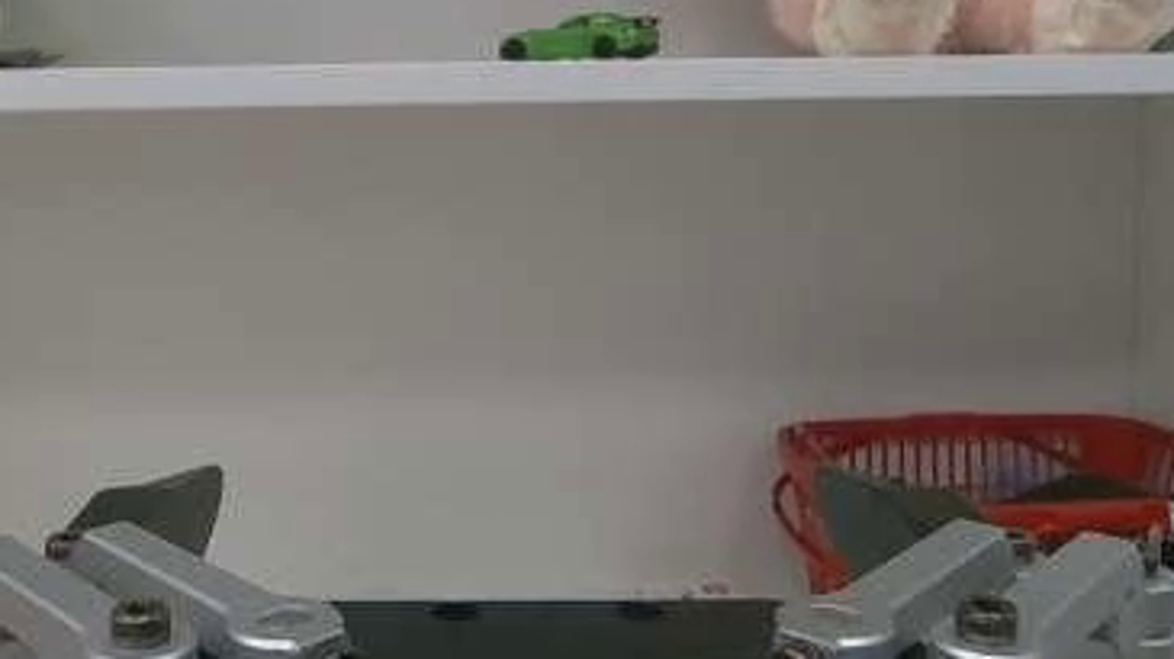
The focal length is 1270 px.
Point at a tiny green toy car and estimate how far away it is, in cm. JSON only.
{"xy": [596, 36], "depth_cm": 61.4}
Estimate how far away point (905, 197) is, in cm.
81.2
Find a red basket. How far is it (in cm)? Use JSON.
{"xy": [989, 458], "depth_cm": 81.6}
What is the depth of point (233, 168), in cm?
79.5
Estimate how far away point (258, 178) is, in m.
0.80
